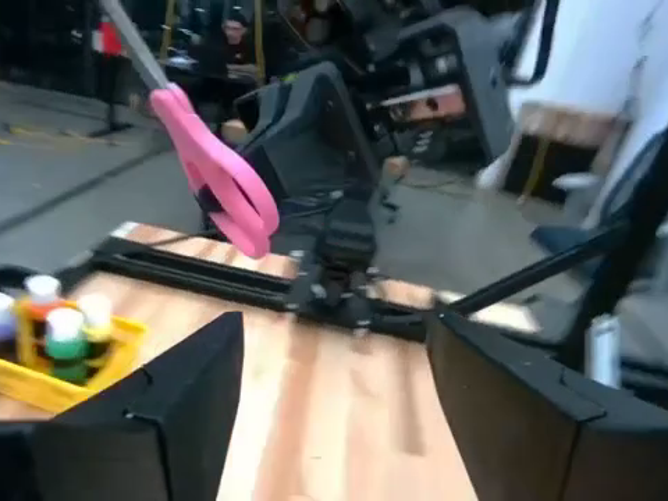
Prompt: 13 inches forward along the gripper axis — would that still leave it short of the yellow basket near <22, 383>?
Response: No

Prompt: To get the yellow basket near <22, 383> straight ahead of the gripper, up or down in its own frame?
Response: Down

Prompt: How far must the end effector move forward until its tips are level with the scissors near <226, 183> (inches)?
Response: 3 inches

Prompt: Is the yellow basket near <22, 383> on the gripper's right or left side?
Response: Left

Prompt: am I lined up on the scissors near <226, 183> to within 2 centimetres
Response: No

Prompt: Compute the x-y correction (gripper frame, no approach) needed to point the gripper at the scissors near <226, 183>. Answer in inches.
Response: 2 inches left; 1 inch up

